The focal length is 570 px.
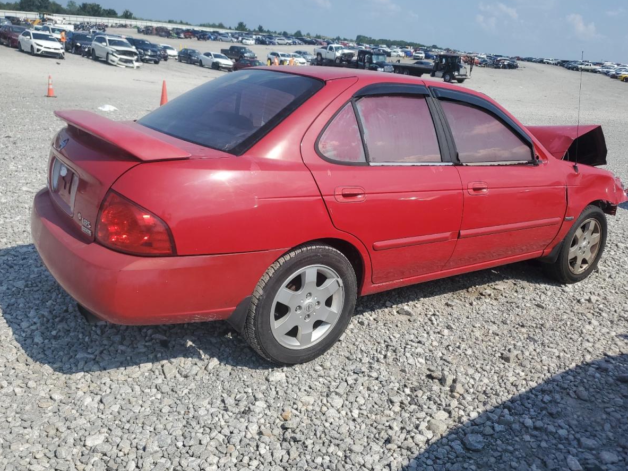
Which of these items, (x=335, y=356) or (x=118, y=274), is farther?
(x=335, y=356)

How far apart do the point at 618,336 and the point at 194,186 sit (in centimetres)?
329

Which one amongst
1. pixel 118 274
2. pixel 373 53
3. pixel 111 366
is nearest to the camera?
pixel 118 274

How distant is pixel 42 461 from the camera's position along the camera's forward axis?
250 centimetres

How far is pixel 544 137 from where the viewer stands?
207 inches

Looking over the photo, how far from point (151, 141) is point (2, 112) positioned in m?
10.8

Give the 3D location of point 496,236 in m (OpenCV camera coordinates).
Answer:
(1.34, 0.01, 4.18)

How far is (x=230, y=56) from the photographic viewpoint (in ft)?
166

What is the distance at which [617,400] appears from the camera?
11.0 ft

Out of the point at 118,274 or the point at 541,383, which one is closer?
the point at 118,274

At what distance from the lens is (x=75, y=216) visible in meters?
3.03

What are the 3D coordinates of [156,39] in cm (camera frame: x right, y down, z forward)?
(-2031, -2532, 7383)

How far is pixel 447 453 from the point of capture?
2.81m

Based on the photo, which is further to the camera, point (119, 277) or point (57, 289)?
point (57, 289)

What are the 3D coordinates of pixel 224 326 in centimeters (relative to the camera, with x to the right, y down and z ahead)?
(-60, 61, 383)

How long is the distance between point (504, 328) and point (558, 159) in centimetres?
169

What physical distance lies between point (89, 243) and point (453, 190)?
226cm

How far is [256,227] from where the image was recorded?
294 cm

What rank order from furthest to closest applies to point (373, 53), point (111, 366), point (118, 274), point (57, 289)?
1. point (373, 53)
2. point (57, 289)
3. point (111, 366)
4. point (118, 274)

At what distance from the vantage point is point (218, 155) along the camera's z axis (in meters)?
3.00

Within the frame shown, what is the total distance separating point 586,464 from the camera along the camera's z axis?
2.79m

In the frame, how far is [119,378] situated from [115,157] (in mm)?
1214

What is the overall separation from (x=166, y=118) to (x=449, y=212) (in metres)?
1.95
